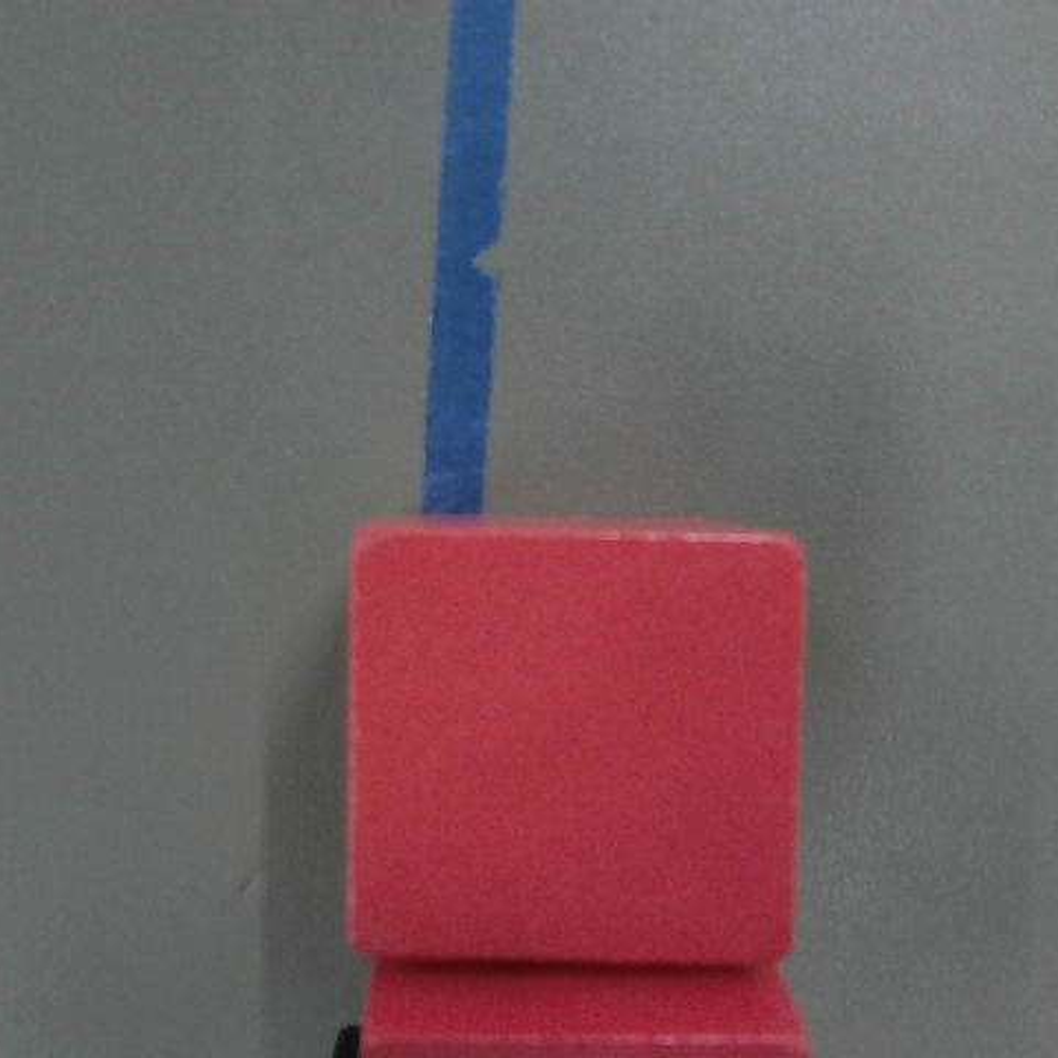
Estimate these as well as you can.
<question>Quick one: is the whole cube under 6.7 centimetres wide?</question>
<answer>yes</answer>
